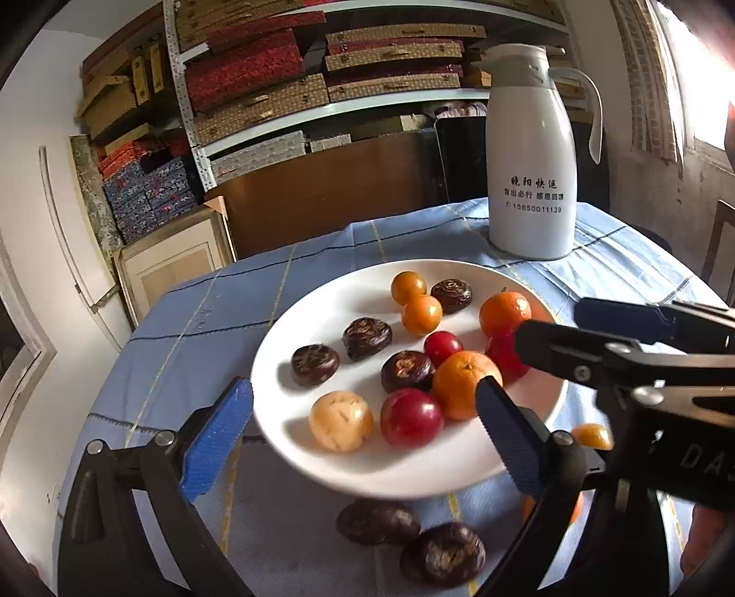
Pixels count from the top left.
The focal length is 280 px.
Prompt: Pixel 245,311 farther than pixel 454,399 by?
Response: 21.3 centimetres

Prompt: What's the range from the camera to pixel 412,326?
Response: 24.4 centimetres

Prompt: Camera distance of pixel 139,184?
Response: 92.9 centimetres

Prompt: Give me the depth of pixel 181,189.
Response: 99.1 centimetres

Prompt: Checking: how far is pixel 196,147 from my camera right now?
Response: 86.3 centimetres

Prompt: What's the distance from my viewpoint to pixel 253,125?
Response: 86.1 centimetres

